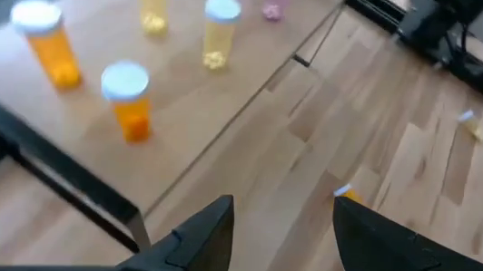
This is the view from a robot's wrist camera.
The pink bottle seen at (275, 15) stays put; if you carried the white ribbed cap seen at (35, 14) there, would you move it right or left across the image?
Right
Determine whether the gripper fingers lie to the left or right of the yellow bottle seen at (221, 28) in image coordinates.
Right
With the camera as the reference point, is the pink bottle seen at (275, 15) closer or farther than the white ribbed cap seen at (35, 14)?
Farther
Up or down: which image direction moves the gripper away from the white ribbed cap seen at (35, 14)?
Down
